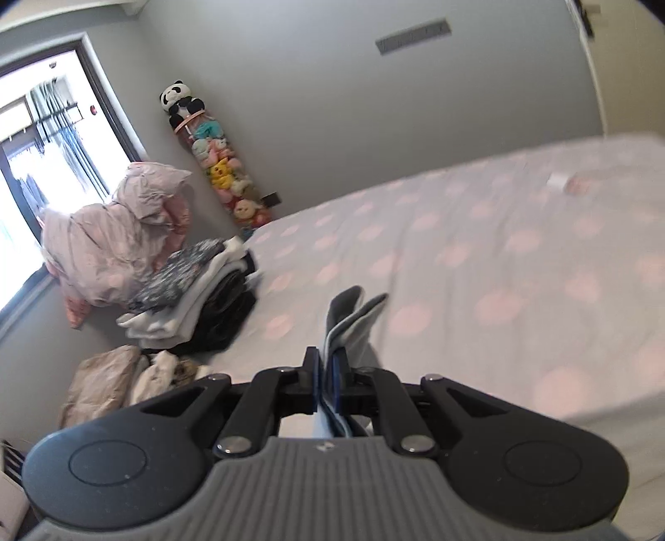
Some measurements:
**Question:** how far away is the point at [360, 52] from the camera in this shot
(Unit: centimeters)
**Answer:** 136.6 cm.

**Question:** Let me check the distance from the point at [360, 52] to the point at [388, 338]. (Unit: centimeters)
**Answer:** Straight line: 160.5 cm.

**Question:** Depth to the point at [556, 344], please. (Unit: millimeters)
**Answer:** 327 mm.

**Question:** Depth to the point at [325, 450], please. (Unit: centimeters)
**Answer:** Roughly 5.5 cm.

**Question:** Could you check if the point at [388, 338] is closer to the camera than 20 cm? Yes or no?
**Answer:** No

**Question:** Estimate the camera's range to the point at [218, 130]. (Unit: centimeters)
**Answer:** It's 182.2 cm away.

